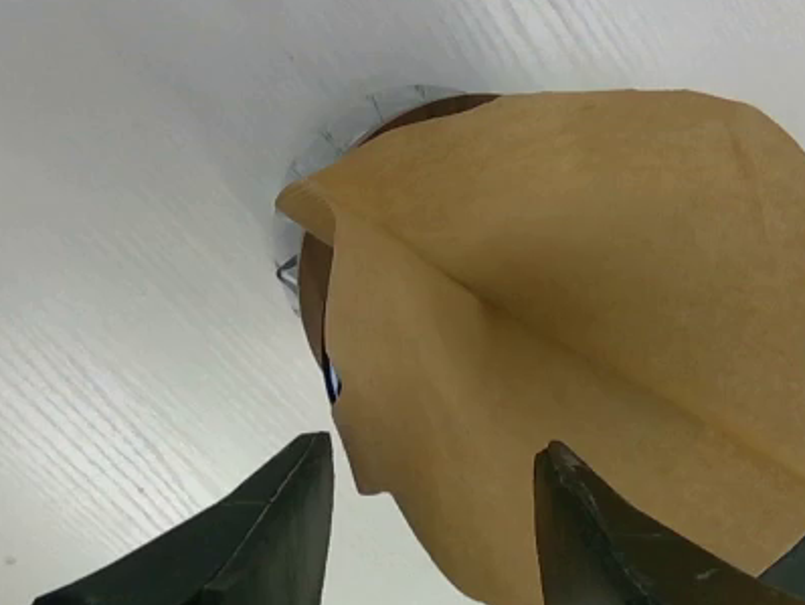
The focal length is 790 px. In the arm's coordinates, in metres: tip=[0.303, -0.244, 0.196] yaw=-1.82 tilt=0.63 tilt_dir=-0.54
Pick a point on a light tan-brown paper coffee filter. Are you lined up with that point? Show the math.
Light tan-brown paper coffee filter: pixel (573, 268)
Going straight down, the gripper lands at: (430, 461)
Error right in the picture ≈ 0.037 m
Error up in the picture ≈ 0.031 m
Picture right, in the arm's axes = (cos(yaw), sin(yaw)) = (cos(-1.82), sin(-1.82)) = (-0.247, -0.969)
Picture up, in the arm's axes = (-sin(yaw), cos(yaw)) = (0.969, -0.247)
Move = error right × picture right + error up × picture up = 0.037 × (-0.247, -0.969) + 0.031 × (0.969, -0.247) = (0.021, -0.044) m
Target = tip + move = (0.303, -0.244) + (0.021, -0.044) = (0.324, -0.288) m
Length of the move = √(0.021² + (-0.044)²) = 0.049 m
Lined up (within 0.02 m)? 0.049 ≥ 0.02, so no
